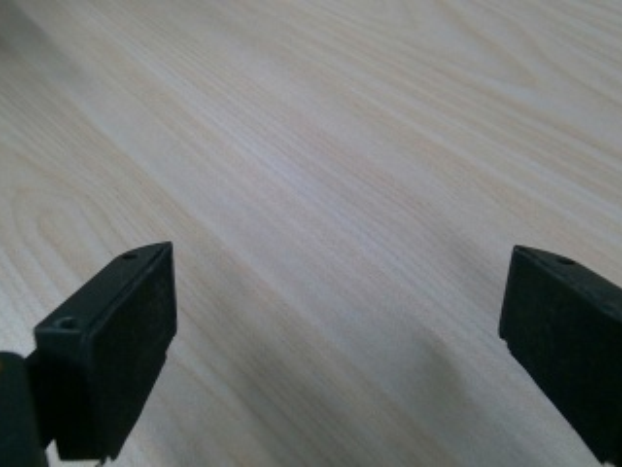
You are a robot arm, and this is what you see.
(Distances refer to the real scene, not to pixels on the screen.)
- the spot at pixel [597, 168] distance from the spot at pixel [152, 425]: 16.6 cm
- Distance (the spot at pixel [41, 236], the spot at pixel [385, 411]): 12.2 cm
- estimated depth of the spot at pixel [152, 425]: 11.2 cm
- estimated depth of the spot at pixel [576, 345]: 7.3 cm
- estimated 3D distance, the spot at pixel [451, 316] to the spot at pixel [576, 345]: 5.4 cm
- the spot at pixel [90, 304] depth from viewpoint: 6.6 cm
